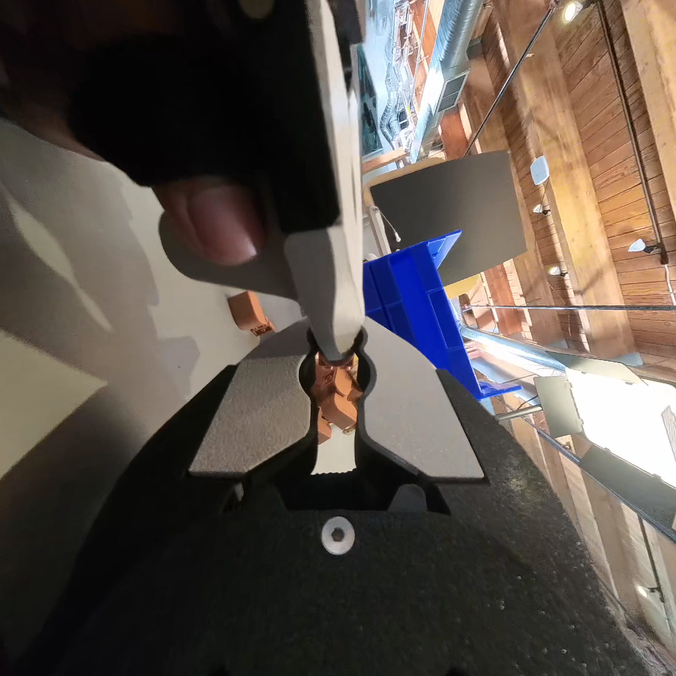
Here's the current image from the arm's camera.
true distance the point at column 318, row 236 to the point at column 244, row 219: 1.8cm.
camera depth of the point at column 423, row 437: 7.2cm.
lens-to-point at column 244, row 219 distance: 6.7cm.
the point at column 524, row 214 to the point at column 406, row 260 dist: 497.7cm.
